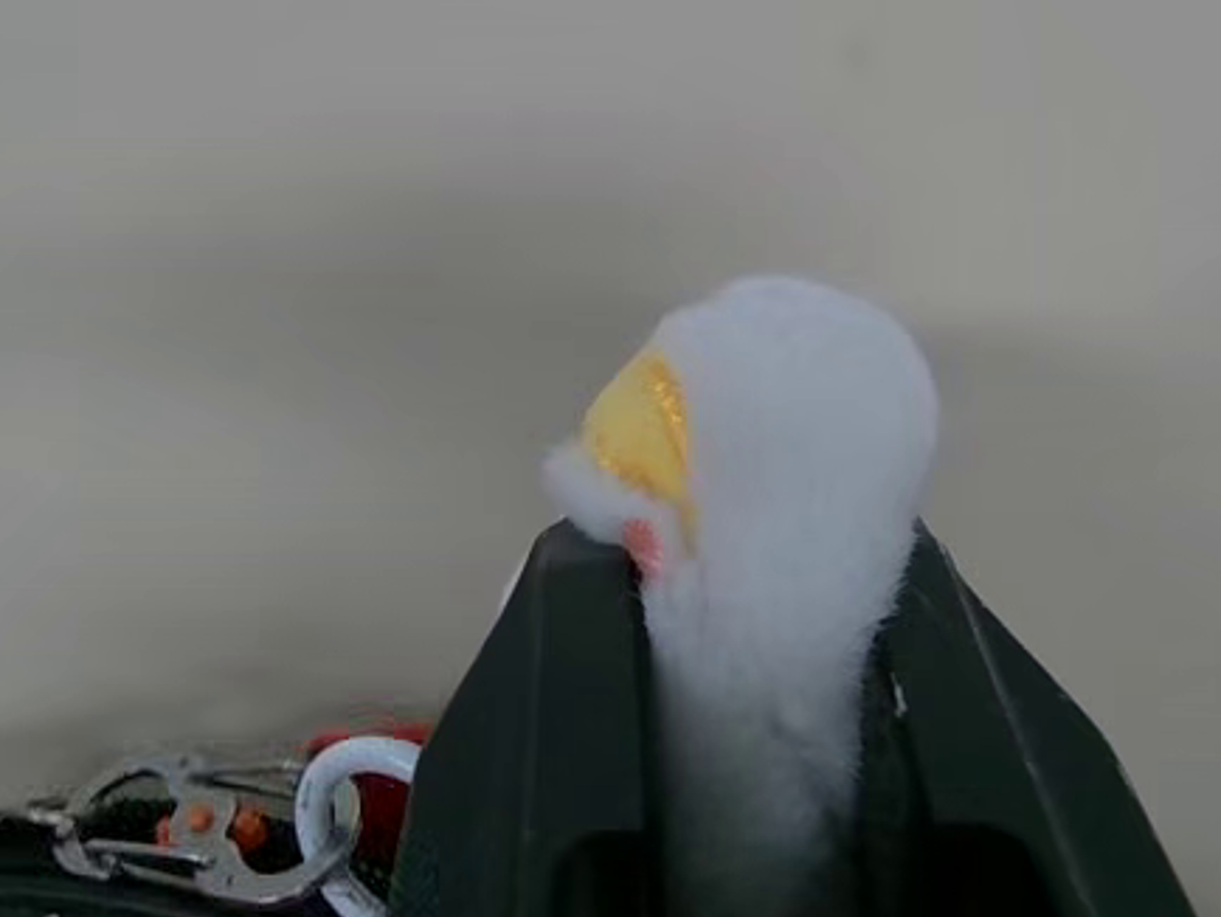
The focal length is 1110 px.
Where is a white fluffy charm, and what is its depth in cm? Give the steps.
Pixel: (752, 454)
Opposite edges: (669, 915), (768, 279)
Apparent span = √((768 - 669)² + (915 - 279)²) = 644 px
Real span ≈ 4.4 cm
Depth = focal length × real span / apparent span = 1110 × 4.4 / 644 = 7.6 cm
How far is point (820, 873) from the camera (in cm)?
6.8
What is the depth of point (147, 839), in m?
0.120
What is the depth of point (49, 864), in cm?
11.9
